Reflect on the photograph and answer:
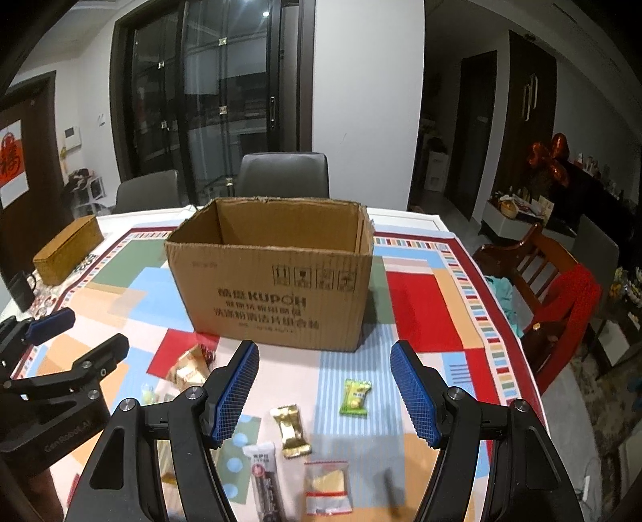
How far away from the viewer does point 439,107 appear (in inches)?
109.16

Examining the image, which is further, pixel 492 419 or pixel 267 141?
pixel 267 141

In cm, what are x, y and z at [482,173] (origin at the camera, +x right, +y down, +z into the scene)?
(172.1, -112.7, 213.2)

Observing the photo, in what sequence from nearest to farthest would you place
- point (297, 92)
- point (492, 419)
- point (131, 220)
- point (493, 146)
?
1. point (492, 419)
2. point (131, 220)
3. point (297, 92)
4. point (493, 146)

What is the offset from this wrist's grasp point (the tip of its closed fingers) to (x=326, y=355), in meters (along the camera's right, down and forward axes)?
(0.002, 0.067, 0.182)

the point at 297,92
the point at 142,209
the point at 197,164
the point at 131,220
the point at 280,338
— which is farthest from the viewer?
the point at 197,164

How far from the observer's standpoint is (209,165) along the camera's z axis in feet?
4.806

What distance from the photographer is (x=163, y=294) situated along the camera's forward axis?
38.9 centimetres

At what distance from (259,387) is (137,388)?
0.180 metres

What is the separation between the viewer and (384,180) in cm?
135.1

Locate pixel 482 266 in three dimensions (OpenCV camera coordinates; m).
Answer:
(0.501, -0.034, 0.675)

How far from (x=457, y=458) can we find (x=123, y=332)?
46.3 centimetres

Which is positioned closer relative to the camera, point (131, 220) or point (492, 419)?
point (492, 419)

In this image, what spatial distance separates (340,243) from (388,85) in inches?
47.17

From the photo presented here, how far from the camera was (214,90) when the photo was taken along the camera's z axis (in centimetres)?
112.2

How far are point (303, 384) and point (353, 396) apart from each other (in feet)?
0.206

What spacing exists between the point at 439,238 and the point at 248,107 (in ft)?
4.476

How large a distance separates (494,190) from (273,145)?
2.106 metres

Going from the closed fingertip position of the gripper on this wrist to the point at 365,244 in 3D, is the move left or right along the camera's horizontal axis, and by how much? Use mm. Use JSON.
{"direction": "right", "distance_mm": 45}

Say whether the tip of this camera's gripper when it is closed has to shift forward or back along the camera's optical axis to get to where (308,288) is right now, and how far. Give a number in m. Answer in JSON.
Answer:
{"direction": "forward", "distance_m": 0.119}

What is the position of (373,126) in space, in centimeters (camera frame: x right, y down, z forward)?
(26.8, -82.0, 116.0)

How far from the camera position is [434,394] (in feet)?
0.253

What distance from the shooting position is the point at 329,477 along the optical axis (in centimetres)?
18.3

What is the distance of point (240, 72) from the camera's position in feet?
3.472

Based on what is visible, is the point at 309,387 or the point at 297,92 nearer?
the point at 309,387

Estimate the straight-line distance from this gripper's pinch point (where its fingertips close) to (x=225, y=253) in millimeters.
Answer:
155

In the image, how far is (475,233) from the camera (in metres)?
2.242
